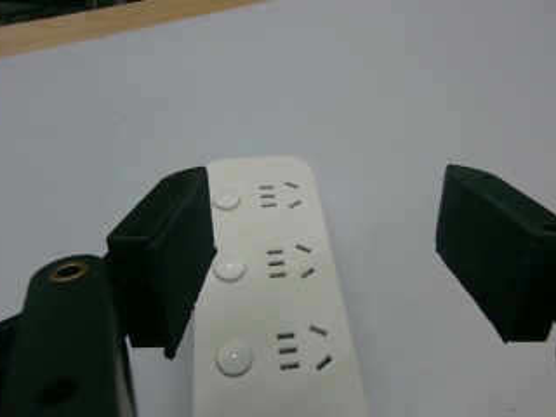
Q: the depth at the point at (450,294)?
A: The depth at the point at (450,294) is 211 millimetres.
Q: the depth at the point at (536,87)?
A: The depth at the point at (536,87) is 345 millimetres.
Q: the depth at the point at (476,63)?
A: The depth at the point at (476,63) is 367 millimetres.
